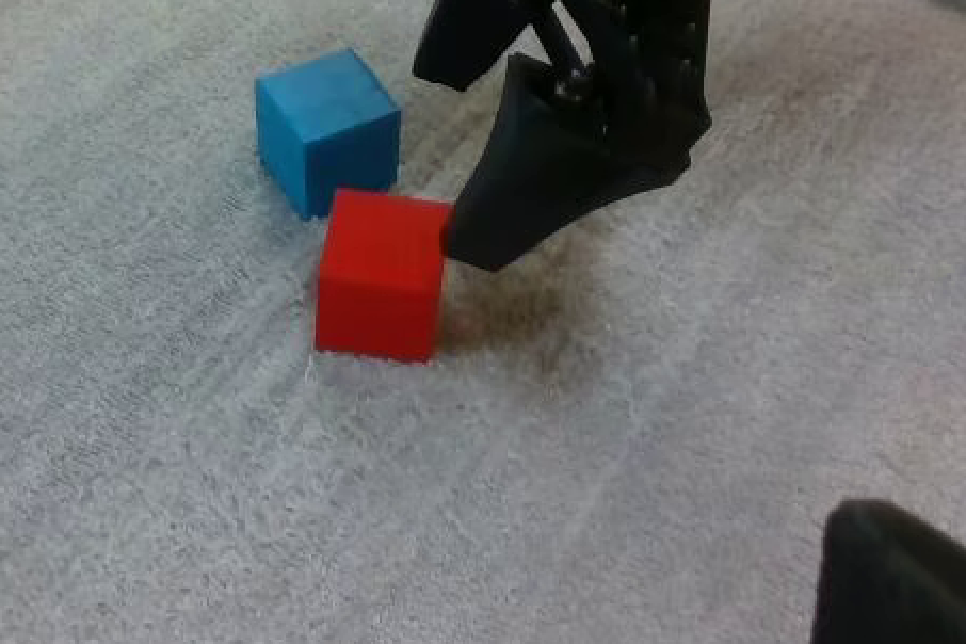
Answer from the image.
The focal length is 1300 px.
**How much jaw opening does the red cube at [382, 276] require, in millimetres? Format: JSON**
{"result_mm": 39}

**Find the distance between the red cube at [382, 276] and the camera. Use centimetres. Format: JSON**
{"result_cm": 40.8}

